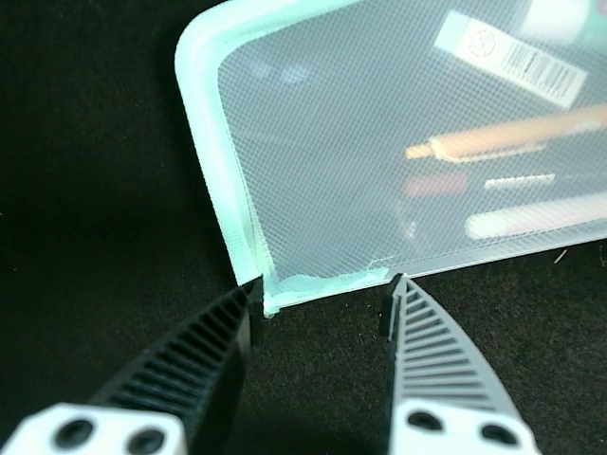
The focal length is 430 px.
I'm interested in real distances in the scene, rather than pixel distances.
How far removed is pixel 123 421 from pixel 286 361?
13.9 cm

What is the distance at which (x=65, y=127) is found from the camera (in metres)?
0.19

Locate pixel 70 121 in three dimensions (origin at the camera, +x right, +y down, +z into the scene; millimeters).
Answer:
(-99, -44, 192)

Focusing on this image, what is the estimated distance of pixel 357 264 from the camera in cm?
19.0

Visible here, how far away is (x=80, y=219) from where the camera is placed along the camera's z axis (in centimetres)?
19.9

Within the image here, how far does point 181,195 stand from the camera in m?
0.19

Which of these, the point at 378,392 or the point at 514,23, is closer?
the point at 514,23

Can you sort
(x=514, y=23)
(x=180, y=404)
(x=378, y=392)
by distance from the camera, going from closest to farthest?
(x=180, y=404), (x=514, y=23), (x=378, y=392)

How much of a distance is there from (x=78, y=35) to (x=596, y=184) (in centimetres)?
22.3

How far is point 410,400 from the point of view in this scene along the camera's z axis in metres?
0.08

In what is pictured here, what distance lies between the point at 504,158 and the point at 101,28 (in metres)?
0.18

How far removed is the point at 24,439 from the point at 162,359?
0.03 m

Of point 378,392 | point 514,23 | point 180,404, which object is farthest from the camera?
point 378,392

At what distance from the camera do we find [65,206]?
0.652ft

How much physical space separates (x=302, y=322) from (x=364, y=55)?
12.0 cm

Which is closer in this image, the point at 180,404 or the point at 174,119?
the point at 180,404

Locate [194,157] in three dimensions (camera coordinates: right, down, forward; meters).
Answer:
(-0.043, -0.028, 0.190)

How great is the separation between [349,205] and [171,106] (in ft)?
0.29

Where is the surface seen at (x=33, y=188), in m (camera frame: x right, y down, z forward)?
(-0.119, -0.016, 0.198)

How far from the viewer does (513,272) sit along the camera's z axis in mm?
187

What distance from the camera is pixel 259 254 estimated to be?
0.19 m

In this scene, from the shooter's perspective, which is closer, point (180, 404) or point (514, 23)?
point (180, 404)

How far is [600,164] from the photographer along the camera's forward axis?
0.566ft
